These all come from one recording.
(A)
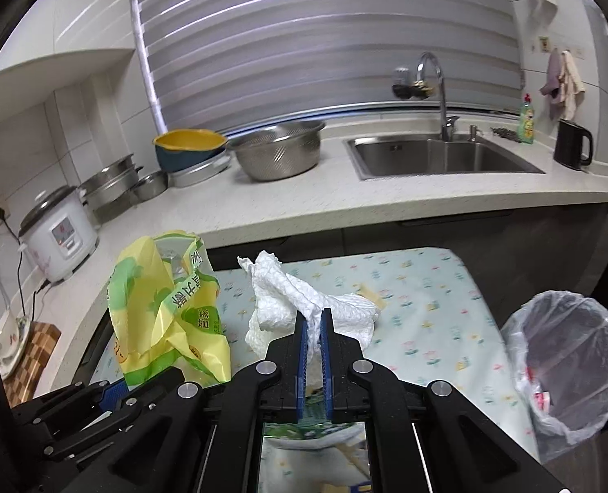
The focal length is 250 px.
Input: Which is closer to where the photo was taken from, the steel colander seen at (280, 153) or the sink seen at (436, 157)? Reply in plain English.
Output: The steel colander is closer to the camera.
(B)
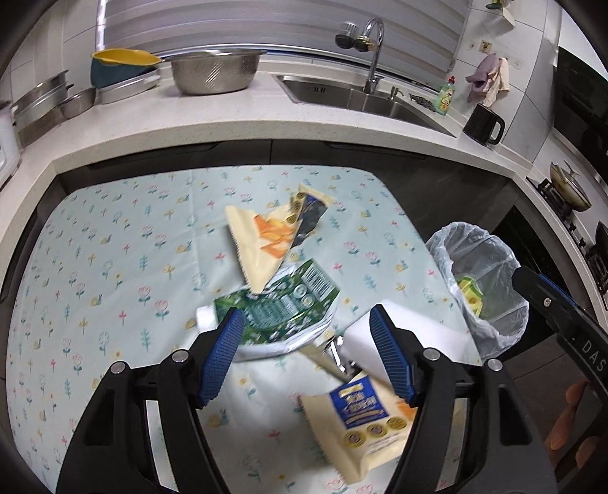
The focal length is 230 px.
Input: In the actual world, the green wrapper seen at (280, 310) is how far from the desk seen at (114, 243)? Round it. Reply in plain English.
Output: My estimate is 25 cm.
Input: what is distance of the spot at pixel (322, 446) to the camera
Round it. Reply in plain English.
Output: 12 cm, roughly.
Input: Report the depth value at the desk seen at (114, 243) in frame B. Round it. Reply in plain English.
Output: Approximately 24 cm.
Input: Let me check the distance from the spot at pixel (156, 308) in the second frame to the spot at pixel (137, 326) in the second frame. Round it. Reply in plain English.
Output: Roughly 3 cm in a straight line.
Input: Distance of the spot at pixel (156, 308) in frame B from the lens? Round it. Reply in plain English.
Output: Somewhere near 20 cm.
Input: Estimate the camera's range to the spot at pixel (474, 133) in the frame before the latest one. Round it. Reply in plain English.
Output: About 73 cm.
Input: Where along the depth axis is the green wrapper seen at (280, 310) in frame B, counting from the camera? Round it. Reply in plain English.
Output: About 21 cm from the camera.
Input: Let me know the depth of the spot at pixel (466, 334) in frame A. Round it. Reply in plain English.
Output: 26 cm.
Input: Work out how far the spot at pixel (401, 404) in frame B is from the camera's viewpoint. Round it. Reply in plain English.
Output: I'd estimate 15 cm.
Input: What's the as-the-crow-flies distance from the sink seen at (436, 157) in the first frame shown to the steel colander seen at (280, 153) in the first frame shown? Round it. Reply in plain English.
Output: Best guess: 61 cm.
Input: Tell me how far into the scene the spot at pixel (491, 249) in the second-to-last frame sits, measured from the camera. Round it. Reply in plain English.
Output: Roughly 50 cm.
